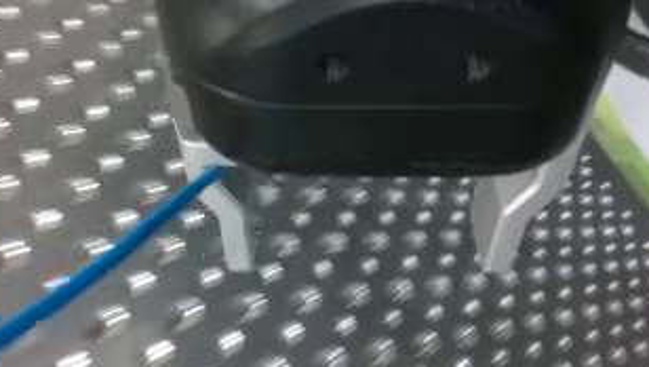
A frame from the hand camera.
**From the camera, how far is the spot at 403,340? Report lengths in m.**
0.198 meters.

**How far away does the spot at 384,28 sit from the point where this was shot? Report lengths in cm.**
7.3 centimeters.

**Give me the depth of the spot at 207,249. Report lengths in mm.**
182 millimeters.

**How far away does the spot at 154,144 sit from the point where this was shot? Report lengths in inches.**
7.8 inches.

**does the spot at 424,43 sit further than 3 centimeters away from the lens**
Yes.

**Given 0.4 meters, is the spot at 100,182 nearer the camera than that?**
Yes.

